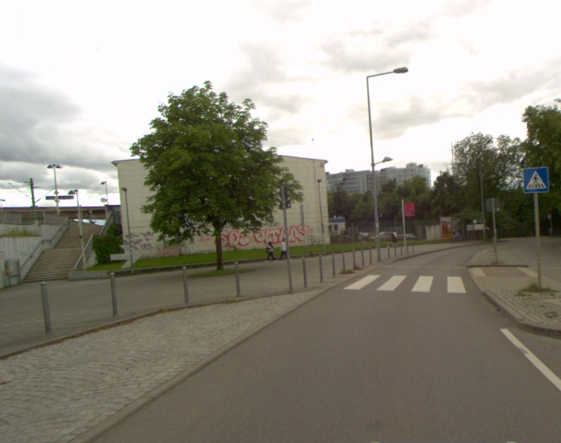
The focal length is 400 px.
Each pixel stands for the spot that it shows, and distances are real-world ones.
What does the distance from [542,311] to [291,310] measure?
17.6 feet

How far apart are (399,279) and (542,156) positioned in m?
32.6

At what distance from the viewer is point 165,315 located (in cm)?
968

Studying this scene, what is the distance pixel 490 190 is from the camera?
46478 millimetres

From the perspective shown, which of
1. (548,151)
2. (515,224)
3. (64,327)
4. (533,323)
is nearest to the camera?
(533,323)

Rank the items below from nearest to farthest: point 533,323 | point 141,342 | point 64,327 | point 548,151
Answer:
point 533,323, point 141,342, point 64,327, point 548,151

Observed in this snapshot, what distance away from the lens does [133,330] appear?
8.56m

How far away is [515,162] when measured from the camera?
4478 centimetres

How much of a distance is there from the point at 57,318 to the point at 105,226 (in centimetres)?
3170

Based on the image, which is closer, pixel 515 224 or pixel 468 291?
pixel 468 291

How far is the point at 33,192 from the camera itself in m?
62.0

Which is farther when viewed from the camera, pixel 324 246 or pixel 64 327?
pixel 324 246

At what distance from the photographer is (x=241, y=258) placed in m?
33.2

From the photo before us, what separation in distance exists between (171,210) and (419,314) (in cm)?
1831

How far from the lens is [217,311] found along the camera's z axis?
9.86 metres

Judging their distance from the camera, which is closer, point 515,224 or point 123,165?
point 123,165

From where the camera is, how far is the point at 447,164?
50664 mm

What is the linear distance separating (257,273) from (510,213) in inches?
2271

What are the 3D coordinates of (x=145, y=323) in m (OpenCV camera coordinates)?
(-2.60, 2.12, 9.07)

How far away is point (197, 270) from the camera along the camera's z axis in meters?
29.8

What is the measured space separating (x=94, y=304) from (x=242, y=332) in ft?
34.1

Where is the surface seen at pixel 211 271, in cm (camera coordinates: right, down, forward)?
(-410, 332, 2811)

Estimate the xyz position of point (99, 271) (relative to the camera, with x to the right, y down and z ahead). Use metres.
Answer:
(-12.10, 3.64, 32.28)
